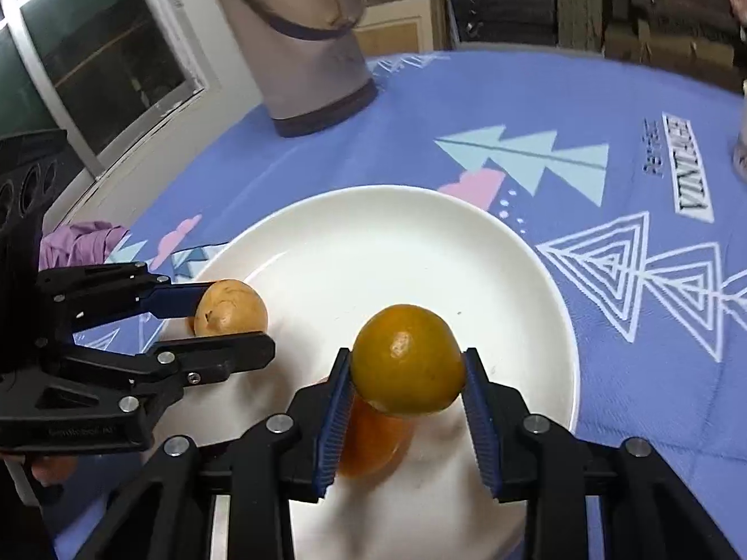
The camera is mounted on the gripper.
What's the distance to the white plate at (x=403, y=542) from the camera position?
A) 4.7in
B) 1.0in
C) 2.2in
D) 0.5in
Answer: A
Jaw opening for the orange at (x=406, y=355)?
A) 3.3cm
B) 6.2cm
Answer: A
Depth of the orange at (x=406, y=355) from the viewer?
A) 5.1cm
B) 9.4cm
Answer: B
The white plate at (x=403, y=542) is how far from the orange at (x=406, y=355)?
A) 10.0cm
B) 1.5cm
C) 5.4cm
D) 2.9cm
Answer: A
